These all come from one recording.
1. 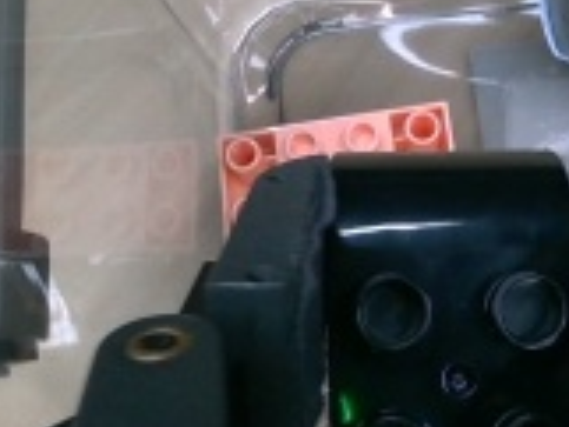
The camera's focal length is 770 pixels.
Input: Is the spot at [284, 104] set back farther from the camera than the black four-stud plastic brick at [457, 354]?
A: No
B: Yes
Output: B
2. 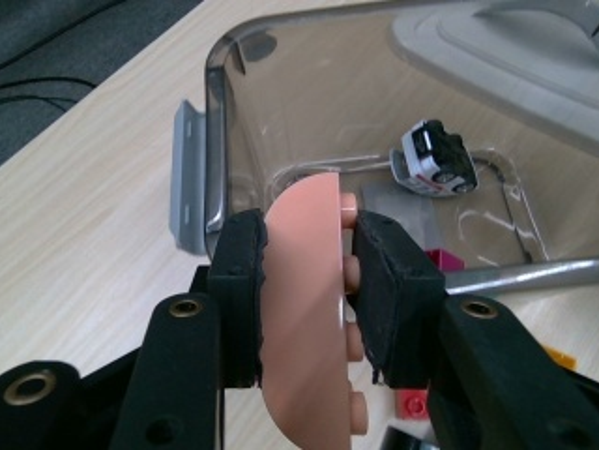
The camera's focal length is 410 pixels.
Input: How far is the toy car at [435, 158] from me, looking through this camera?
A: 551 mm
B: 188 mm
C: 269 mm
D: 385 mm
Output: C
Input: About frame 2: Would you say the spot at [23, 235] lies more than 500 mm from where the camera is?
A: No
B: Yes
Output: A
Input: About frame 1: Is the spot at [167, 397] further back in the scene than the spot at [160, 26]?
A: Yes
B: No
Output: B
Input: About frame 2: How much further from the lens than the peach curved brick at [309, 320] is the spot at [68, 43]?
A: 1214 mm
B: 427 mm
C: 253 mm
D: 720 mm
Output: A
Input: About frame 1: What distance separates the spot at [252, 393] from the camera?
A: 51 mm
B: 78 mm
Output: B
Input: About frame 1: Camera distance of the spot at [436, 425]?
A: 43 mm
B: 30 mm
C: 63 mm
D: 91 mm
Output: D
